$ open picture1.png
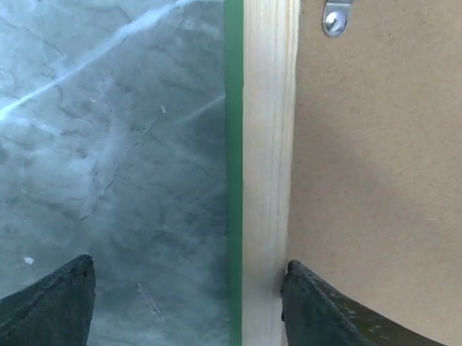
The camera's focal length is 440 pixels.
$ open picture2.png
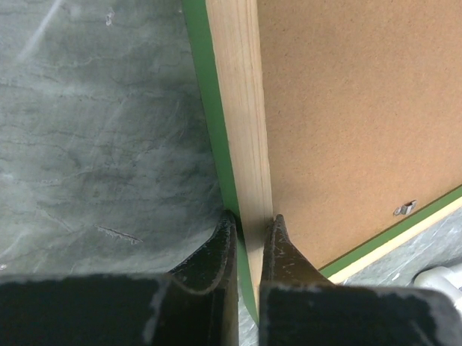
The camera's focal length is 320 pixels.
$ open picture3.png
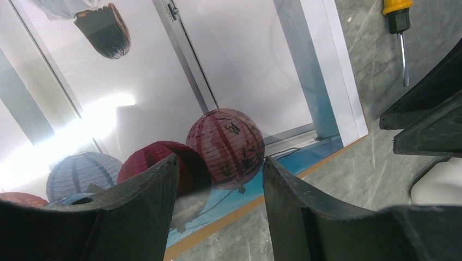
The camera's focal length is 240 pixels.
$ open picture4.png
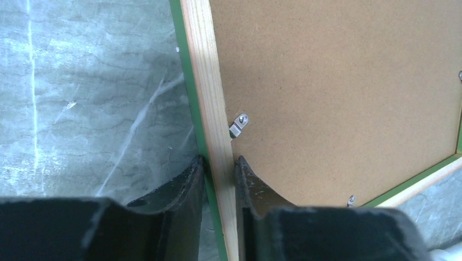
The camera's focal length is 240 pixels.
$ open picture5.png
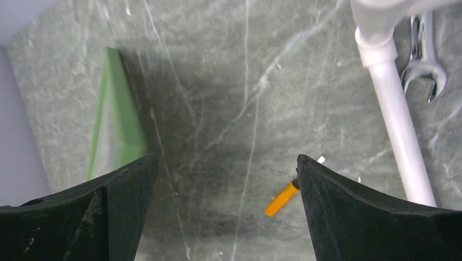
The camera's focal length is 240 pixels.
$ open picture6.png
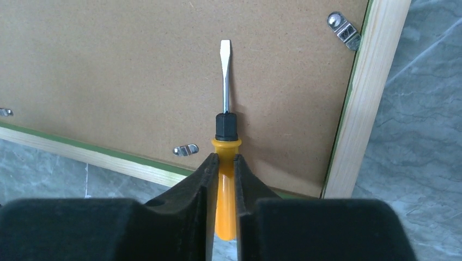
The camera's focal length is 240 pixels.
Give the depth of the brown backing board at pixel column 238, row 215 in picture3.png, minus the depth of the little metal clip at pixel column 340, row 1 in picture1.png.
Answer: 6.0 cm
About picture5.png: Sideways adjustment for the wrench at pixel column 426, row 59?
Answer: right by 20.9 cm
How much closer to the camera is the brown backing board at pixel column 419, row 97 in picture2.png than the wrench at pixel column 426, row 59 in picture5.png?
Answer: 7.6 cm
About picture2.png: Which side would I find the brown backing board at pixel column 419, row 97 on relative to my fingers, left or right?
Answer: right
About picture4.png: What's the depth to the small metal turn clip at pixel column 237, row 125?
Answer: 15.0 cm
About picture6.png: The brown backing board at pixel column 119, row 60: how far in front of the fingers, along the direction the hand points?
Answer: 6.5 cm
